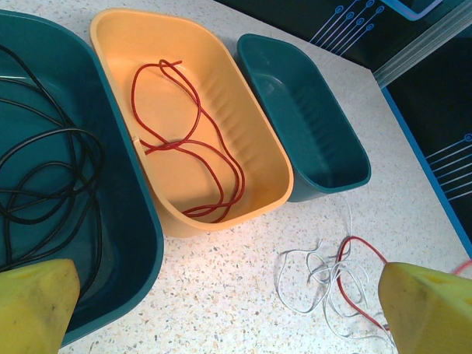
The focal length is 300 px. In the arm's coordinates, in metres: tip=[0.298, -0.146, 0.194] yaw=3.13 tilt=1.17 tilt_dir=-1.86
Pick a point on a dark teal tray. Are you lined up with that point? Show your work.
Dark teal tray: at (329, 159)
Where the gripper would land if it went straight down: (96, 333)
Offset right in the picture ~ 0.281 m
Offset up in the picture ~ 0.252 m
Picture right, in the arm's axes = (cos(yaw), sin(yaw)) = (cos(3.13), sin(3.13)) = (-1.000, 0.012)
Picture up, in the arm's axes = (-sin(yaw), cos(yaw)) = (-0.012, -1.000)
Move = offset right * picture right + offset up * picture up = 0.281 * (-1.000, 0.012) + 0.252 * (-0.012, -1.000) = (-0.284, -0.249) m
Target = tip + move = (0.298, -0.146) + (-0.284, -0.249) = (0.014, -0.395) m
Distance to move = sqrt((-0.284)**2 + (-0.249)**2) = 0.378 m
Lined up (within 0.02 m)? 0.378 >= 0.02, so no
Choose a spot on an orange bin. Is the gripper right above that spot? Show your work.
Orange bin: at (131, 39)
Where the gripper would land if it went straight down: (96, 333)
Offset right in the picture ~ -0.040 m (measured in the arm's xy plane; from this camera angle, the point appears right of the landing spot)
Offset up in the picture ~ 0.284 m
Picture right, in the arm's axes = (cos(yaw), sin(yaw)) = (cos(3.13), sin(3.13)) = (-1.000, 0.012)
Picture up, in the arm's axes = (-sin(yaw), cos(yaw)) = (-0.012, -1.000)
Move = offset right * picture right + offset up * picture up = -0.040 * (-1.000, 0.012) + 0.284 * (-0.012, -1.000) = (0.037, -0.284) m
Target = tip + move = (0.298, -0.146) + (0.037, -0.284) = (0.335, -0.430) m
Distance to move = sqrt(0.037**2 + (-0.284)**2) = 0.286 m
Lined up (within 0.02 m)? 0.286 >= 0.02, so no
